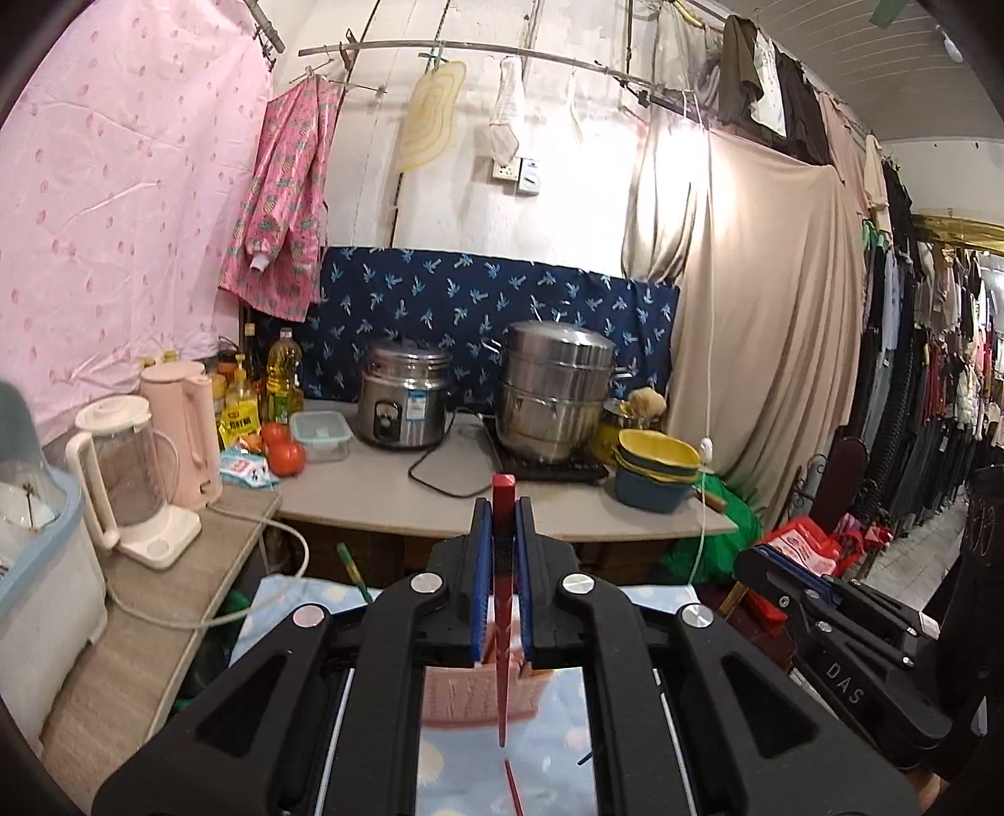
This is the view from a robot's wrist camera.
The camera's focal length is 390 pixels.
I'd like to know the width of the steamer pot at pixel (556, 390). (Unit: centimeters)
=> 27.8
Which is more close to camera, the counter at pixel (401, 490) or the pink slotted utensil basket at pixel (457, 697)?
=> pink slotted utensil basket
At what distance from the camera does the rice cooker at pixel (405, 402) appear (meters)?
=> 0.914
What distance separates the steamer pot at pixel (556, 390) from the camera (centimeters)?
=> 86.9
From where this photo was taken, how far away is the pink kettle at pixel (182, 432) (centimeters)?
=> 46.8
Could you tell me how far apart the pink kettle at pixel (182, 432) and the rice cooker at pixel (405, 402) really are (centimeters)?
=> 53.2
